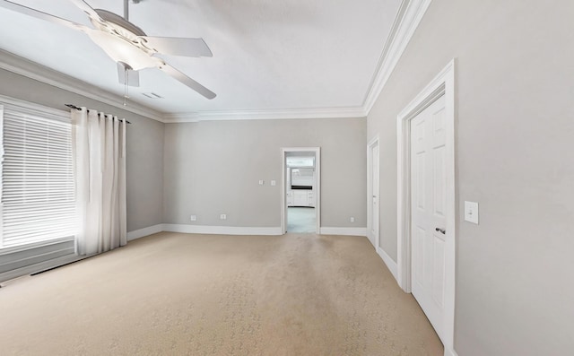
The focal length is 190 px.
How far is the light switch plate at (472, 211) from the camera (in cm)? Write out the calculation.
Edge pixels: (471, 201), (471, 223)
Actual size ≈ 11.8 cm
Apparent size = 223 − 201 = 22 px
Depth = focal length × actual size / apparent size = 190 × 11.8 / 22 = 101.9 cm
